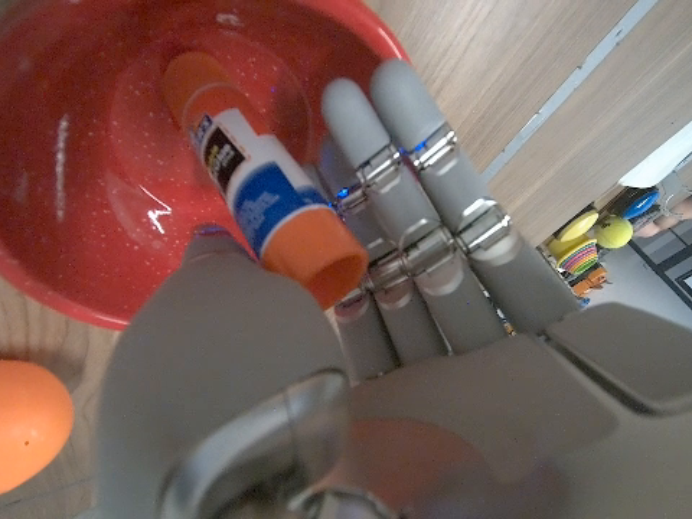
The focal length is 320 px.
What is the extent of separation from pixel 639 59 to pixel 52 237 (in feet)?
1.236

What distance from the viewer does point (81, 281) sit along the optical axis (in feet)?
0.431

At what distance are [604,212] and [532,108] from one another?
1.959 feet

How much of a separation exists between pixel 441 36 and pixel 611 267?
216.8 centimetres

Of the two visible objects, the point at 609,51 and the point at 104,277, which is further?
the point at 609,51

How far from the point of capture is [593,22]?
20.0cm

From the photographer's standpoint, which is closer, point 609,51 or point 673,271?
point 609,51

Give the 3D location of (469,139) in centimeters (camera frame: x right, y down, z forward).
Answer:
(8.9, -7.9, 23.4)

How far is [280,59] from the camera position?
0.454 feet

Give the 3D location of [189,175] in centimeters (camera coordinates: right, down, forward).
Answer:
(-7.1, -3.5, 14.7)

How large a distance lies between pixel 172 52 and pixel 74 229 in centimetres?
7.4

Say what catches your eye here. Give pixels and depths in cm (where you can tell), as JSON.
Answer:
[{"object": "glue stick", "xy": [263, 186]}, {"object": "bowl", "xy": [15, 216], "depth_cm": 10.2}]

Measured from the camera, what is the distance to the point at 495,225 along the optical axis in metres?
0.085

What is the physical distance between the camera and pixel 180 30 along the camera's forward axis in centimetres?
11.7

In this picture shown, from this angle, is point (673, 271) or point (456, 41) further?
point (673, 271)

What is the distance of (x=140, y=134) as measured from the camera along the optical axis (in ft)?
0.453

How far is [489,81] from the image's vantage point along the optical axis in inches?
7.94

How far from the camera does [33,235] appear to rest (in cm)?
11.0
